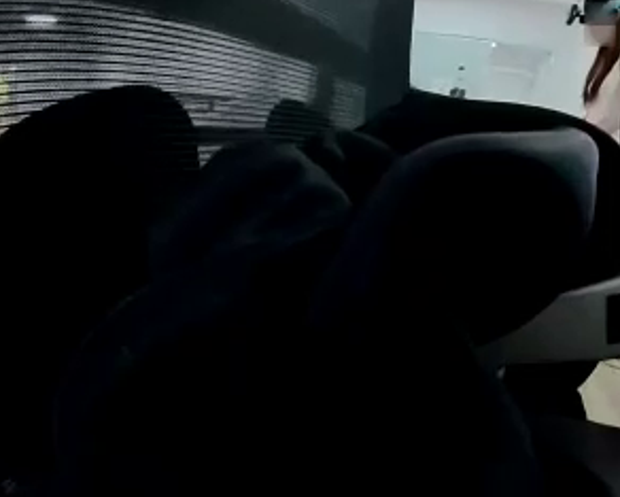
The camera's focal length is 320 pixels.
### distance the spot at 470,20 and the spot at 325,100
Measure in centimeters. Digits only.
339.0

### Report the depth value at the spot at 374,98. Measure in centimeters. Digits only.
32.8

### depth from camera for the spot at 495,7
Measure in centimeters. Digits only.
201.5

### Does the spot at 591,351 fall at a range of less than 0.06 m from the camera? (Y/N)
N

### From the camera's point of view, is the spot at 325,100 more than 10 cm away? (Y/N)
Y

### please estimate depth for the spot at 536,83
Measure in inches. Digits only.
115.5

